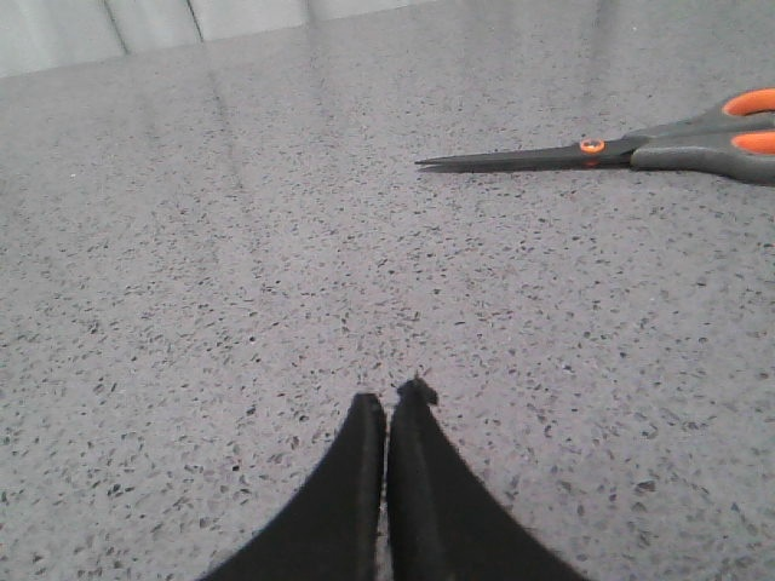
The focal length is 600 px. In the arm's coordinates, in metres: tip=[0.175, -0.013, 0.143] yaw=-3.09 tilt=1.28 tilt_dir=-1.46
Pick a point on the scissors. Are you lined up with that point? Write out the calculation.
Scissors: pixel (728, 142)
Going straight down, the gripper lands at: (410, 540)
Gap right in the image ≈ 0.137 m
Gap up in the image ≈ 0.156 m
Image right, in the arm's axes = (cos(yaw), sin(yaw)) = (cos(-3.09), sin(-3.09)) = (-0.999, -0.052)
Image up, in the arm's axes = (-sin(yaw), cos(yaw)) = (0.052, -0.999)
Move = gap right × image right + gap up × image up = 0.137 × (-0.999, -0.052) + 0.156 × (0.052, -0.999) = (-0.129, -0.163) m
Goal = tip + move = (0.175, -0.013) + (-0.129, -0.163) = (0.046, -0.176) m
Distance to move = √((-0.129)² + (-0.163)²) = 0.208 m
Lined up (within 0.02 m)? 0.208 ≥ 0.02, so no
